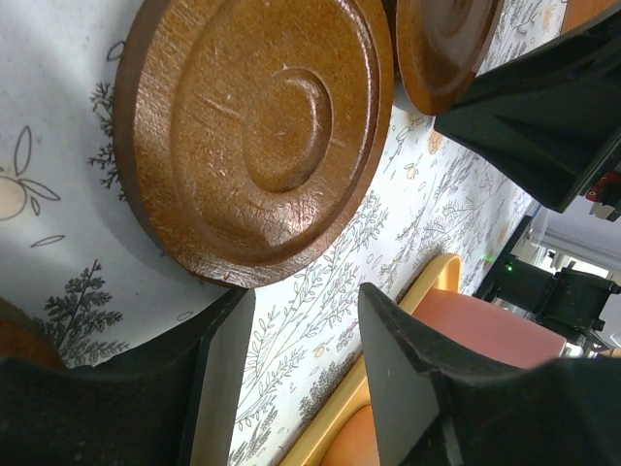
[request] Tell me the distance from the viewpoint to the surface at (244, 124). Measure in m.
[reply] In this image, the depth of the surface at (244, 124) is roughly 0.108 metres.
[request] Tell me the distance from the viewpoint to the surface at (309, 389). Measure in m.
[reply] In this image, the depth of the surface at (309, 389) is roughly 0.230 metres.
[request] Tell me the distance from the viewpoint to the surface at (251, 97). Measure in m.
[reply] In this image, the depth of the surface at (251, 97) is roughly 0.106 metres.
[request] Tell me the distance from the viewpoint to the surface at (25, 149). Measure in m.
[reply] In this image, the depth of the surface at (25, 149) is roughly 0.078 metres.
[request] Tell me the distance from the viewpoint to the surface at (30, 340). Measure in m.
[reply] In this image, the depth of the surface at (30, 340) is roughly 0.083 metres.
